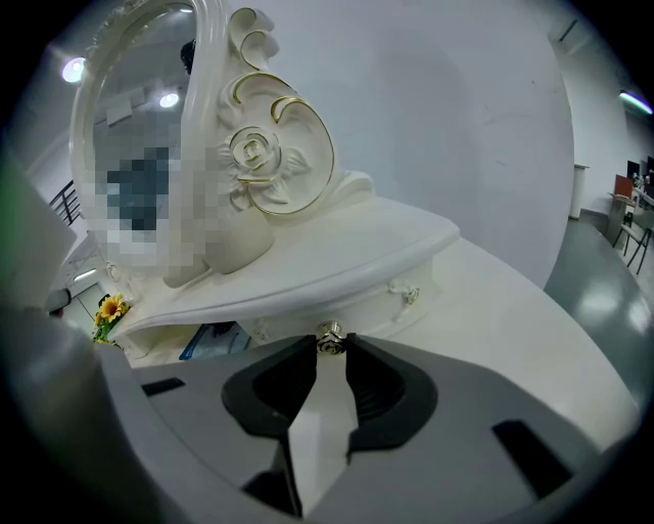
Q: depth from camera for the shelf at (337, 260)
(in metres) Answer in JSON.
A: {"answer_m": 0.086}
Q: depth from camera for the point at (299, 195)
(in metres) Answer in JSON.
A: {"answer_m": 0.175}
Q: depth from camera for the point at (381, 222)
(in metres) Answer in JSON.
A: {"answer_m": 0.112}
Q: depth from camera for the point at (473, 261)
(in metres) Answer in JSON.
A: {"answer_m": 0.158}
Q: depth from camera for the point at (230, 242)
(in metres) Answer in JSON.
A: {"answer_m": 0.114}
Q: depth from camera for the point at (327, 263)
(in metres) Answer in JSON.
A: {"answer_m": 0.087}
